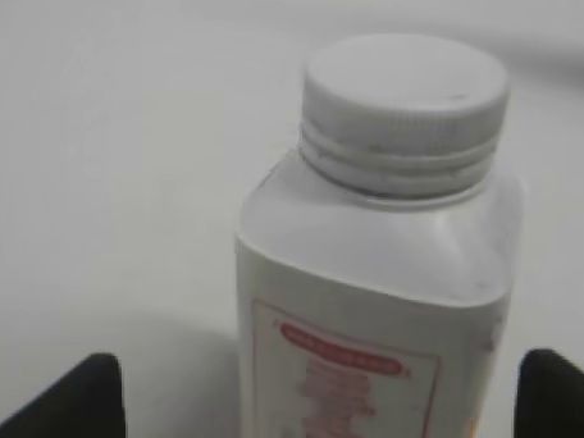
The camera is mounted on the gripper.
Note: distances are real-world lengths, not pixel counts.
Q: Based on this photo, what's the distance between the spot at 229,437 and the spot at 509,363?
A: 10.8 centimetres
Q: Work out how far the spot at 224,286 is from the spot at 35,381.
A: 8.0 centimetres
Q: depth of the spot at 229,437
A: 21.6 centimetres
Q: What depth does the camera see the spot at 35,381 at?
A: 23.0 centimetres
